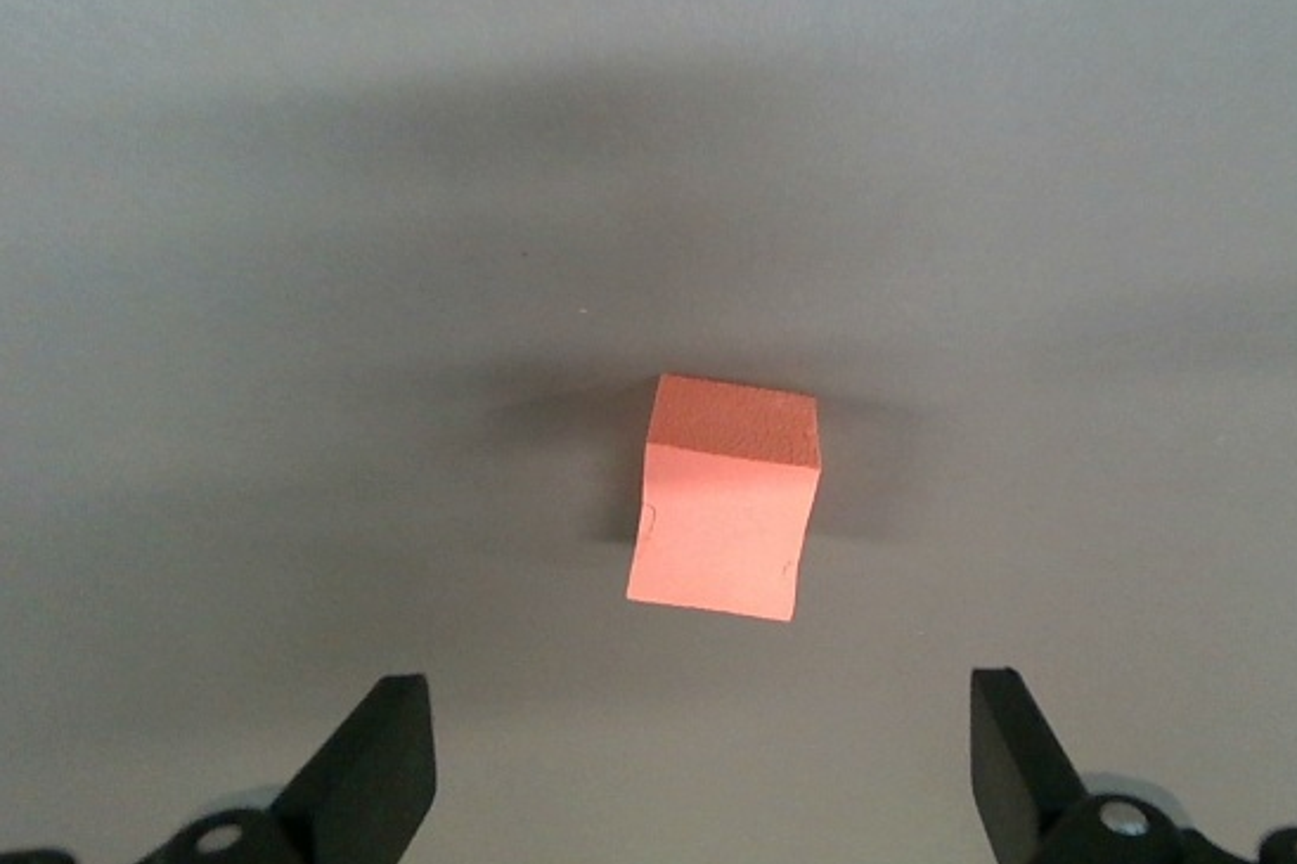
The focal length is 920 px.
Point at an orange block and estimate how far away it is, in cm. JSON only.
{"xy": [734, 450], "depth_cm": 30.3}
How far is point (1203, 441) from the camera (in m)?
0.360
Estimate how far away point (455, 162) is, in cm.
32.3
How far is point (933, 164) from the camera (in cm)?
32.1
